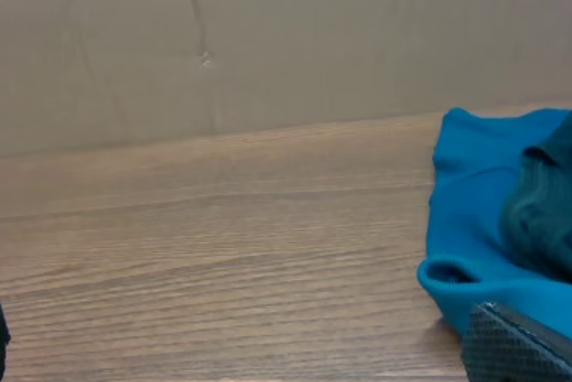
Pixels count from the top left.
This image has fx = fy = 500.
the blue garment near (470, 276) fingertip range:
25.6 cm
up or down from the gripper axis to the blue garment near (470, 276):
down
